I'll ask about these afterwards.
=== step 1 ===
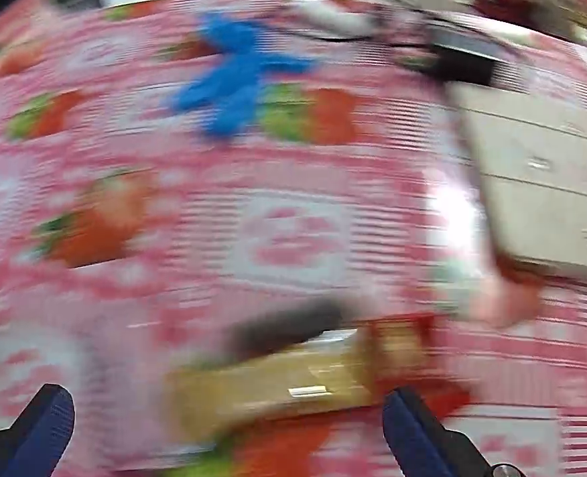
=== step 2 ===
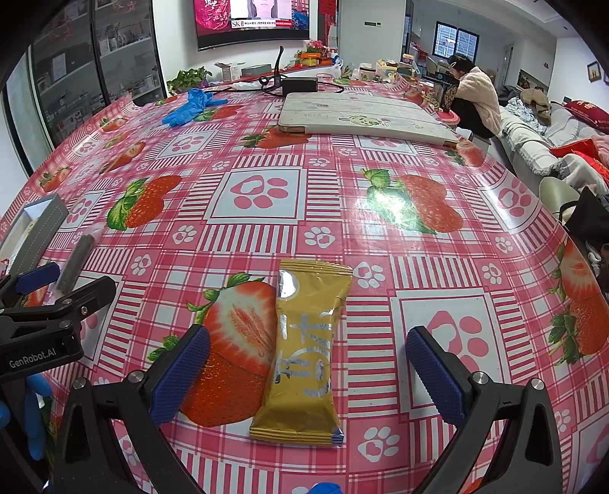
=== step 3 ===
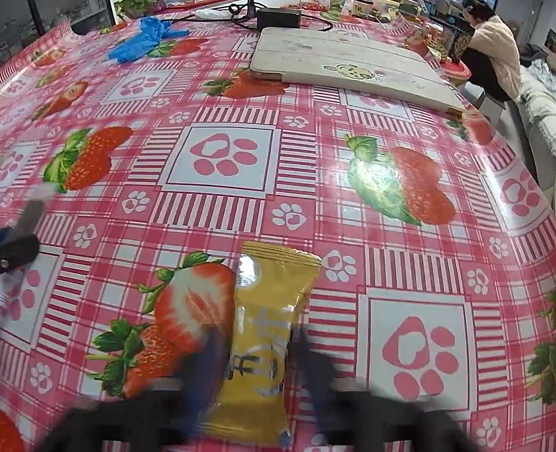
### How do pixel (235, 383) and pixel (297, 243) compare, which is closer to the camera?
pixel (235, 383)

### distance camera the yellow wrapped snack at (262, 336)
roughly 10.8 cm

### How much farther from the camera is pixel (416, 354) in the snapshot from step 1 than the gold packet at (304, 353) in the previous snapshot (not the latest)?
7.6 cm

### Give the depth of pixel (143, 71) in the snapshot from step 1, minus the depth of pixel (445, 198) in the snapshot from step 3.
18.6 cm

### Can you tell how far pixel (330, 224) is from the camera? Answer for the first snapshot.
roughly 24.3 cm

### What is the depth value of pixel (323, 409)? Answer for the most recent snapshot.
roughly 6.8 cm

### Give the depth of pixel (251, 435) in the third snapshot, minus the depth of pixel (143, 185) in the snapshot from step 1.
-17.6 cm

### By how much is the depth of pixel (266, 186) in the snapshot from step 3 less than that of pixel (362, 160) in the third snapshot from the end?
10.5 cm

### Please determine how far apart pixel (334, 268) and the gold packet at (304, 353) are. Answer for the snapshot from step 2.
roughly 5.1 cm

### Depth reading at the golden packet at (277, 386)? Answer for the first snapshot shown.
roughly 17.1 cm

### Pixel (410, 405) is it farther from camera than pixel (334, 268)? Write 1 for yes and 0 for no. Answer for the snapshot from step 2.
0

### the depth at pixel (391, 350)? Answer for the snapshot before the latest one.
roughly 10.8 cm

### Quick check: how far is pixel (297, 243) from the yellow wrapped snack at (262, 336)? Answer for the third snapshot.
roughly 5.9 cm

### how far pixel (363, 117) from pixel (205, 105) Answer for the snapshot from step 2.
roughly 31.4 cm

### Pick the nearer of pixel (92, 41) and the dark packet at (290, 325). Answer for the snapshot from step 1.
the dark packet at (290, 325)

